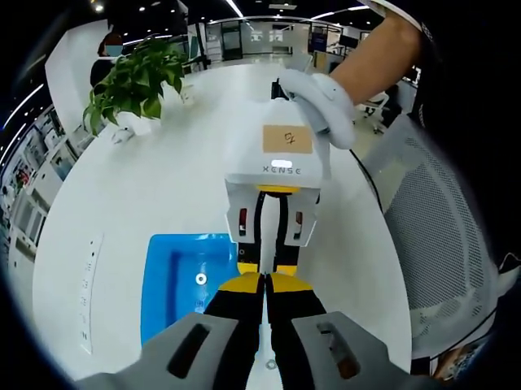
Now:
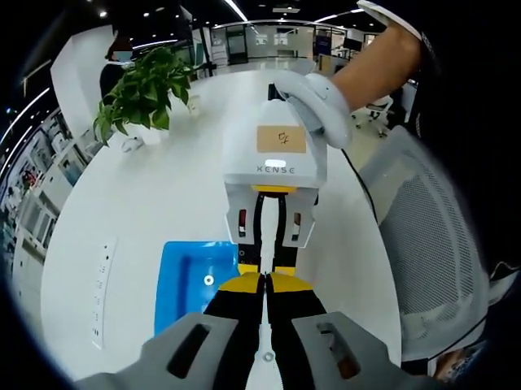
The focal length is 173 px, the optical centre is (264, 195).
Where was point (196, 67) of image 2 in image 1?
[190, 59]
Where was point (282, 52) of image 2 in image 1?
[277, 48]
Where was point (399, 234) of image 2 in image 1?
[403, 226]
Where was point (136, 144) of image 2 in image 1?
[127, 135]
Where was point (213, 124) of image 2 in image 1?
[207, 114]
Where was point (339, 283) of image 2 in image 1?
[346, 279]
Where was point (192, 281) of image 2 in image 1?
[182, 279]
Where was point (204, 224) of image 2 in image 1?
[196, 216]
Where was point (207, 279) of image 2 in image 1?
[199, 278]
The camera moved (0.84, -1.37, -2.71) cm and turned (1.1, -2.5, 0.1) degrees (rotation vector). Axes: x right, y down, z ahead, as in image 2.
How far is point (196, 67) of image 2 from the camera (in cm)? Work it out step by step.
Same point in image 1: (190, 59)
Lens distortion: too large to triangulate
Estimated depth ≈ 117.1 cm
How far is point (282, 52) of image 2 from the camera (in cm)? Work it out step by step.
Same point in image 1: (277, 48)
Lens distortion: too large to triangulate
Estimated depth ≈ 399.6 cm
